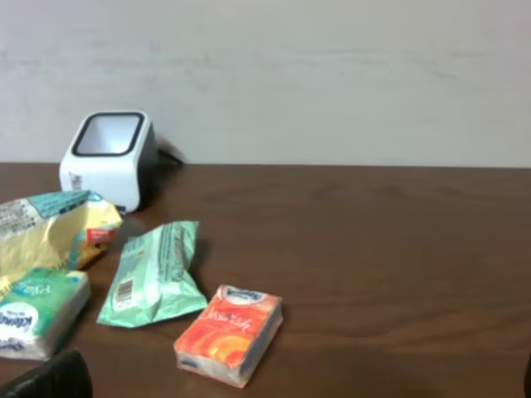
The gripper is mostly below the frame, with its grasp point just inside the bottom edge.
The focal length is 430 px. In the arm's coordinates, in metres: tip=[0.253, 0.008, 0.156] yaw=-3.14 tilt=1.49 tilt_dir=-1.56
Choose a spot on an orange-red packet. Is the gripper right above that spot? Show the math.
Orange-red packet: at (223, 343)
Where the gripper would land: below the image
Error right in the image ≈ -0.055 m
Error up in the image ≈ 0.146 m
Image right, in the arm's axes = (cos(yaw), sin(yaw)) = (cos(-3.14), sin(-3.14)) = (-1.000, -0.002)
Image up, in the arm's axes = (-sin(yaw), cos(yaw)) = (0.002, -1.000)
Move = error right × image right + error up × image up = -0.055 × (-1.000, -0.002) + 0.146 × (0.002, -1.000) = (0.055, -0.146) m
New position = tip + move = (0.253, 0.008) + (0.055, -0.146) = (0.308, -0.138) m
Length of the move = √(0.055² + (-0.146)²) = 0.156 m
Lined up (within 0.02 m)? 0.156 ≥ 0.02, so no
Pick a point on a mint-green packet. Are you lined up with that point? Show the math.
Mint-green packet: at (153, 293)
Where the gripper would land: below the image
Error right in the image ≈ -0.117 m
Error up in the image ≈ 0.196 m
Image right, in the arm's axes = (cos(yaw), sin(yaw)) = (cos(-3.14), sin(-3.14)) = (-1.000, -0.002)
Image up, in the arm's axes = (-sin(yaw), cos(yaw)) = (0.002, -1.000)
Move = error right × image right + error up × image up = -0.117 × (-1.000, -0.002) + 0.196 × (0.002, -1.000) = (0.117, -0.196) m
New position = tip + move = (0.253, 0.008) + (0.117, -0.196) = (0.370, -0.188) m
Length of the move = √(0.117² + (-0.196)²) = 0.228 m
Lined up (within 0.02 m)? 0.228 ≥ 0.02, so no
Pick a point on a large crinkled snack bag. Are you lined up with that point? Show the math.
Large crinkled snack bag: at (48, 231)
Where the gripper would land: below the image
Error right in the image ≈ -0.216 m
Error up in the image ≈ 0.243 m
Image right, in the arm's axes = (cos(yaw), sin(yaw)) = (cos(-3.14), sin(-3.14)) = (-1.000, -0.002)
Image up, in the arm's axes = (-sin(yaw), cos(yaw)) = (0.002, -1.000)
Move = error right × image right + error up × image up = -0.216 × (-1.000, -0.002) + 0.243 × (0.002, -1.000) = (0.216, -0.243) m
New position = tip + move = (0.253, 0.008) + (0.216, -0.243) = (0.469, -0.235) m
Length of the move = √(0.216² + (-0.243)²) = 0.325 m
Lined up (within 0.02 m)? 0.325 ≥ 0.02, so no
